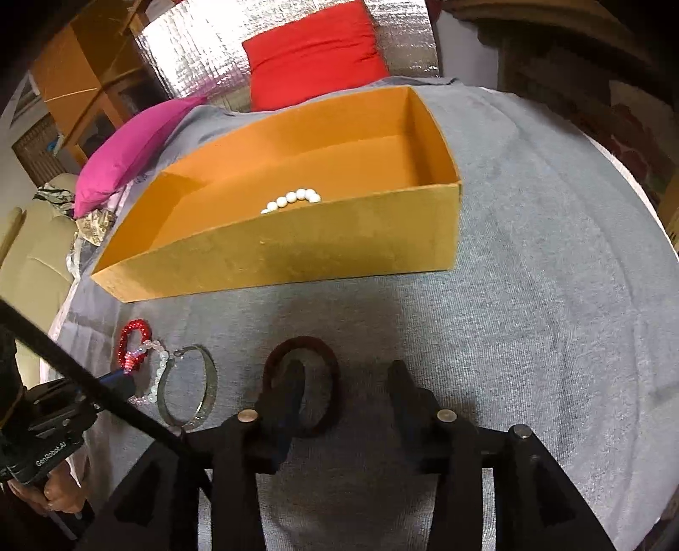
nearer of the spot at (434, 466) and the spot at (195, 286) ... The spot at (434, 466)
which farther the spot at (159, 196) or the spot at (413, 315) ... The spot at (159, 196)
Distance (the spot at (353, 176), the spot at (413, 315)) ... 15.0 centimetres
